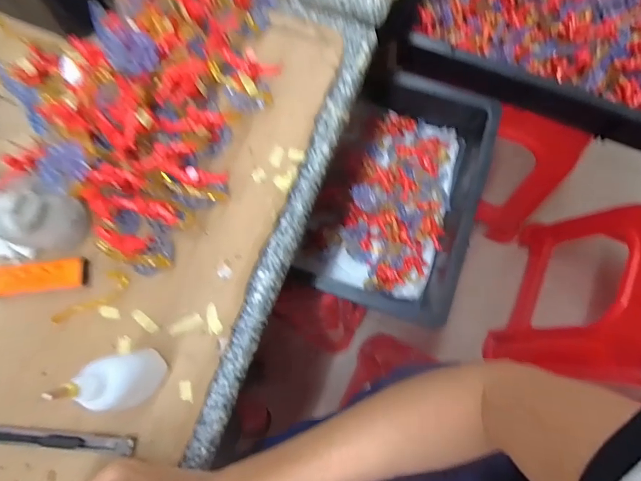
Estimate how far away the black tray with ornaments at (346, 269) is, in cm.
57.1
